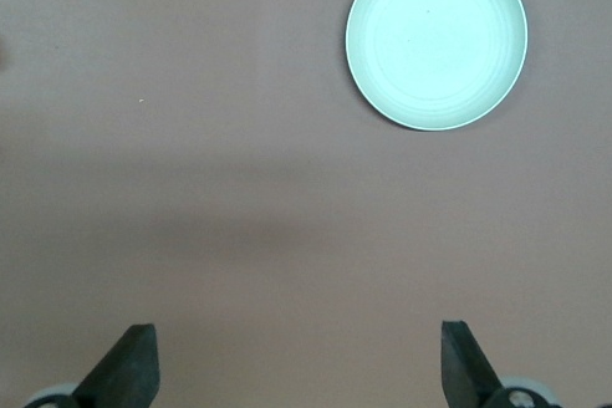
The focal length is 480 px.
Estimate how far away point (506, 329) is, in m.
0.655
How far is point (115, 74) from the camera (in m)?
0.629
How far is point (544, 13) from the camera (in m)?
0.604
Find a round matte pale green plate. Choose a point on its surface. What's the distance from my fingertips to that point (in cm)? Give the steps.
Where the fingertips would meet: at (299, 331), depth: about 16.4 cm
Round matte pale green plate: at (437, 23), depth: about 60.6 cm
Ahead = object depth - fingertip depth = 60.6 - 16.4 = 44.2 cm
Right of the fingertips: about 14.4 cm
Down from the fingertips: about -22.8 cm
Total distance = sqrt(ahead^2 + right^2 + down^2) = sqrt(44.2^2 + 14.4^2 + (-22.8)^2) = 51.8 cm
